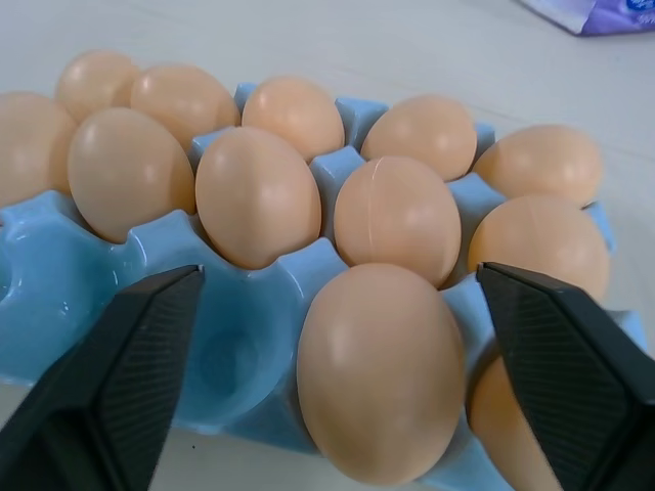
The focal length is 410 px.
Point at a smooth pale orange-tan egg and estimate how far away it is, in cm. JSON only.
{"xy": [381, 353], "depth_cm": 8.8}
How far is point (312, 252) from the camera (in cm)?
11.5
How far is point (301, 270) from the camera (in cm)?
11.1
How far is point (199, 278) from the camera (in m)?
0.096
